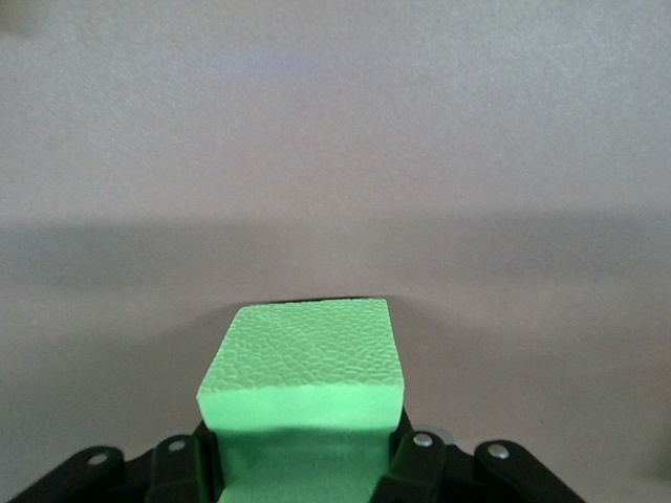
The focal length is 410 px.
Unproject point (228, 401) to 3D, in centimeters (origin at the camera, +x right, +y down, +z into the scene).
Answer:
(-3.0, 4.1, 11.1)

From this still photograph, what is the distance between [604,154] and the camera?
0.557 ft

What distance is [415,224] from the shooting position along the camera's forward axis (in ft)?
0.578

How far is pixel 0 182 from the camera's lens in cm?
16.9

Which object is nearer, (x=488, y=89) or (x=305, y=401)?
(x=305, y=401)

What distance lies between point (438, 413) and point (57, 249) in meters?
0.192

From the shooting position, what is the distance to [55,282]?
0.180 metres

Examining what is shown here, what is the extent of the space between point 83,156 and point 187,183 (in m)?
0.044

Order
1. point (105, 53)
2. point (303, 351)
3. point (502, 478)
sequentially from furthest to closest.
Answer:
point (105, 53)
point (303, 351)
point (502, 478)

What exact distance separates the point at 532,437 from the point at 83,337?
22.4 centimetres

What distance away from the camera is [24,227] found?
17.4cm

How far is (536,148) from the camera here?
169 mm

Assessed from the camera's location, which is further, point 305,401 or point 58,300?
point 58,300

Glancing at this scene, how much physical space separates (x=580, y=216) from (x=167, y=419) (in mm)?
215

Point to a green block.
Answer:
[305, 393]

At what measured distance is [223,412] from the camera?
11.3 cm

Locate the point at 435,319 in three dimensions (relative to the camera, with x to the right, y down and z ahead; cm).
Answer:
(4.5, 3.0, 18.7)

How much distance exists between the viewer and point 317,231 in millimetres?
176
